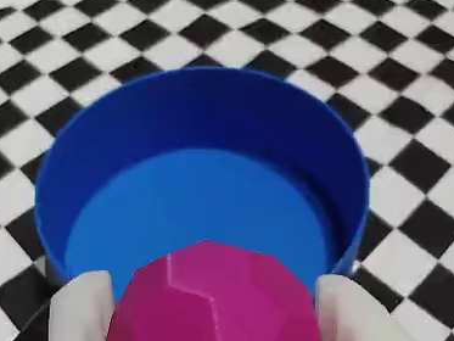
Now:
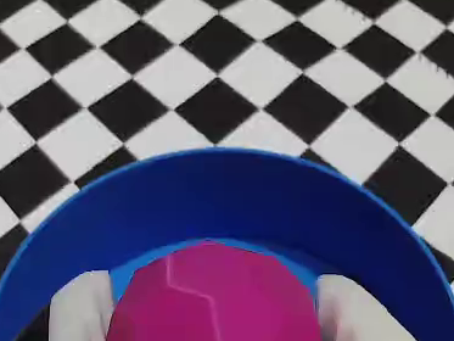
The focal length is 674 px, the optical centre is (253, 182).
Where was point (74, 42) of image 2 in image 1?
[98, 33]
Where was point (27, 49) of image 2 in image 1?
[62, 38]
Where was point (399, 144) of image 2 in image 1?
[337, 91]
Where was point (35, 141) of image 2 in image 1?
[69, 94]
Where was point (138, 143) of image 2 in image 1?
hidden
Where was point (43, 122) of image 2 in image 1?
[75, 82]
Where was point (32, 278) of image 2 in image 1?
[72, 147]
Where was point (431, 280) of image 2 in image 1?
[344, 136]
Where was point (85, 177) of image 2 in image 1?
hidden
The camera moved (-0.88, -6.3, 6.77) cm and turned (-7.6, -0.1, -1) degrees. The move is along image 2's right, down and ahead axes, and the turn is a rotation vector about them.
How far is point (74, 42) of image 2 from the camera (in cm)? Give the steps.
Same point in image 1: (98, 33)
Lens distortion: too large to triangulate
Depth by eye ≈ 22.7 cm
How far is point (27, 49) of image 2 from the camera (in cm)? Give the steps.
Same point in image 1: (62, 38)
Lens distortion: too large to triangulate
Depth by eye ≈ 22.5 cm
